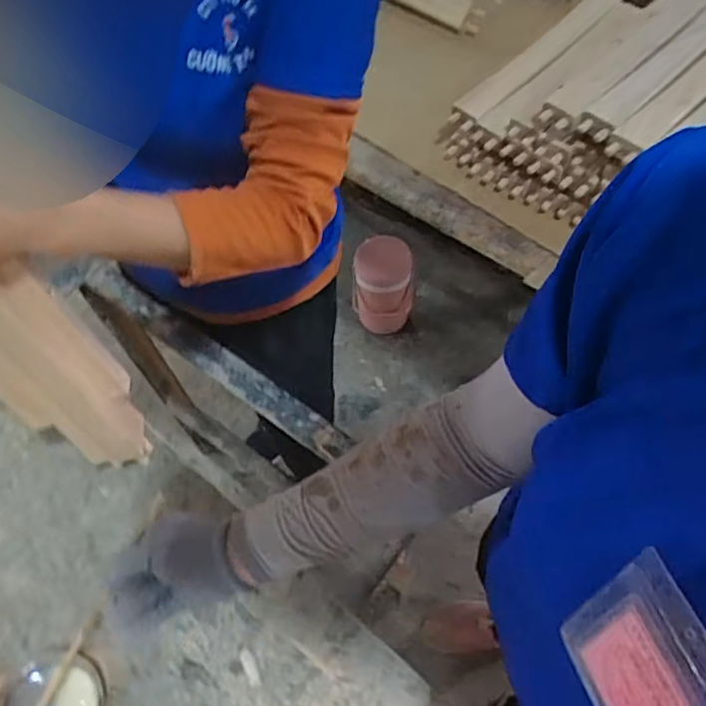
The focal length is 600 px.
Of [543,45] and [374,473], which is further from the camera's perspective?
[543,45]

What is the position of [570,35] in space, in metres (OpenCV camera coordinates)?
(0.369, -0.538, 1.021)

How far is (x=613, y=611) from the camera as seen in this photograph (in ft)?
0.795

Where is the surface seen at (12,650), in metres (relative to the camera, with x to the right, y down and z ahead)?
(-0.327, 0.286, 0.578)

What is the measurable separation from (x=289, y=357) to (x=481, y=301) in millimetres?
1077

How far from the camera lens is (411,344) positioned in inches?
66.88

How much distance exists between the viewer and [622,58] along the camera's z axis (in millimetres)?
856

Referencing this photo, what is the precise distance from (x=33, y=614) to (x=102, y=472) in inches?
5.80

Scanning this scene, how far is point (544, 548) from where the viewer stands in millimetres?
292

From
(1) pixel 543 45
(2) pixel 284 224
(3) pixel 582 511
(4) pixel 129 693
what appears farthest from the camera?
(1) pixel 543 45

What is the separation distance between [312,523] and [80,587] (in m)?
0.299

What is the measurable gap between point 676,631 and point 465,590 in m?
1.204

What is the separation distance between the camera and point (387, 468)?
43.5 cm

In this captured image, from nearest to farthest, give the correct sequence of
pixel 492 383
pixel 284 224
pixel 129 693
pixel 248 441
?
1. pixel 492 383
2. pixel 284 224
3. pixel 129 693
4. pixel 248 441

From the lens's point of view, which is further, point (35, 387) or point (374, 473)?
point (35, 387)

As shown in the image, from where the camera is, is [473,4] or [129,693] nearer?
[129,693]

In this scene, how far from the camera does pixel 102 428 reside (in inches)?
22.45

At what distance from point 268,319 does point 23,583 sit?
39.4 centimetres

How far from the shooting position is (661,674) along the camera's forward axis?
221 mm

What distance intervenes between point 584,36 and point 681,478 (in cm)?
101.3

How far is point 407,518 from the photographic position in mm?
444

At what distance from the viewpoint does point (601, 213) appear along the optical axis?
10.84 inches

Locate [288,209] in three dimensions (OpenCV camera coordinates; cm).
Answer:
(-5.3, -11.8, 49.7)
